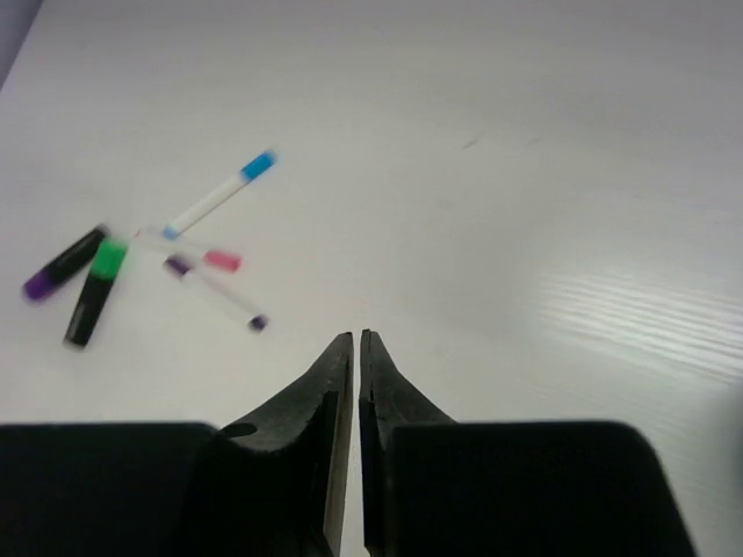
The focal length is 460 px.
Question: How far is it, along the gripper's heading, from the fingertips to the pink-capped marker at (223,260)?
Answer: 18.6 cm

Question: Sideways move to line up with the green-capped highlighter at (112,252), please.
Answer: 24.4 cm to the left

Question: From the tips of the fingers, how far forward along the approach axis is the purple-capped highlighter at (65,266)?
Answer: 22.4 cm

Question: What's the distance to the green-capped highlighter at (112,252) from the camera position?
Answer: 43.5 cm

